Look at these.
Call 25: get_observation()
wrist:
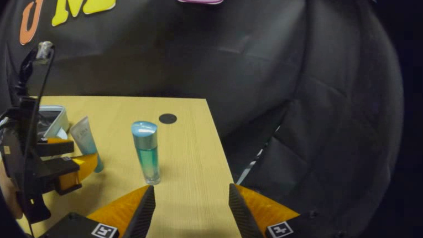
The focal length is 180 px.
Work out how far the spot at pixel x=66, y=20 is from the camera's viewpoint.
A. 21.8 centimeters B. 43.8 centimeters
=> B.
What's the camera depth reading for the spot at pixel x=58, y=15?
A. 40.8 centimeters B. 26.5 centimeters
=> A.
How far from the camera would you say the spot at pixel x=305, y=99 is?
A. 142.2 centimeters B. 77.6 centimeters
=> B.
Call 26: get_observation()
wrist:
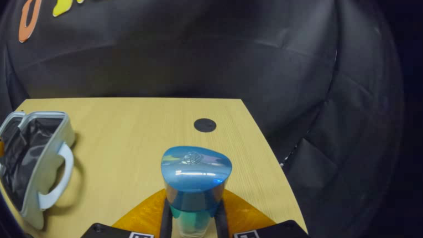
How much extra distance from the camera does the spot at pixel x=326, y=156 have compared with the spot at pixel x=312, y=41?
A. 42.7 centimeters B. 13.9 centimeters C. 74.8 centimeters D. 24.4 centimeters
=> B.
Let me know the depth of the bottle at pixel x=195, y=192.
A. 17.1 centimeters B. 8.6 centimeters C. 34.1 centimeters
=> B.
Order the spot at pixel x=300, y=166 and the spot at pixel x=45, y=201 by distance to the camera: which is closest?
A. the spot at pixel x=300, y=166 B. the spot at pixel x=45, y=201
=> B.
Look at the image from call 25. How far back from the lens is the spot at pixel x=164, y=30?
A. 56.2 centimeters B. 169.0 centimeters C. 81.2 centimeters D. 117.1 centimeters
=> A.
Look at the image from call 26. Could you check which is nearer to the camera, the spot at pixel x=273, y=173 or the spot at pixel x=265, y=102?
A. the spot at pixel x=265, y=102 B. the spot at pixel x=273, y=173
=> B.
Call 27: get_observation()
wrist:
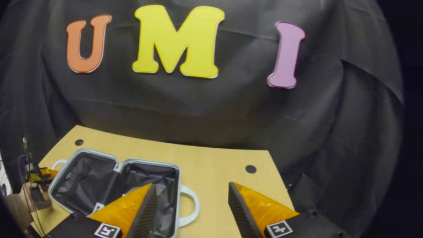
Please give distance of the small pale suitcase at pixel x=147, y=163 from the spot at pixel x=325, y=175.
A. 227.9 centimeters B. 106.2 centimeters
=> B.
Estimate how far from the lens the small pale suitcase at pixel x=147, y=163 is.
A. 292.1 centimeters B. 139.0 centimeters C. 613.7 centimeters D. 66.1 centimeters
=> D.
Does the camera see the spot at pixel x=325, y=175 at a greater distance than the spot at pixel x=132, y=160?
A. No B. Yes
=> B.
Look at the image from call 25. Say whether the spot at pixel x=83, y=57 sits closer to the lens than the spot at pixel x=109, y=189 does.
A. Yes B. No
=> B.
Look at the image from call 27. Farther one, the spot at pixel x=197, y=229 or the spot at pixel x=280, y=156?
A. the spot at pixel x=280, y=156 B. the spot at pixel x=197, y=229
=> A.
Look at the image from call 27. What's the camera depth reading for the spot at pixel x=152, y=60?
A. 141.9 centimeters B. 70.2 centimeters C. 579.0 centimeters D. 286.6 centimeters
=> B.
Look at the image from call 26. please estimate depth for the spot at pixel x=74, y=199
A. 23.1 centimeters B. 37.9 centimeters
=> A.
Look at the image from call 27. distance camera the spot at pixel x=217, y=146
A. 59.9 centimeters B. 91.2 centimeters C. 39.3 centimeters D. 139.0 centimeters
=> B.
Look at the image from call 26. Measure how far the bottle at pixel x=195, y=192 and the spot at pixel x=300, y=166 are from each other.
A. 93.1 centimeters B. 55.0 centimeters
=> A.
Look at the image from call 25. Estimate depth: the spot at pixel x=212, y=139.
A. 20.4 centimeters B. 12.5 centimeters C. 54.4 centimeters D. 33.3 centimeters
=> C.
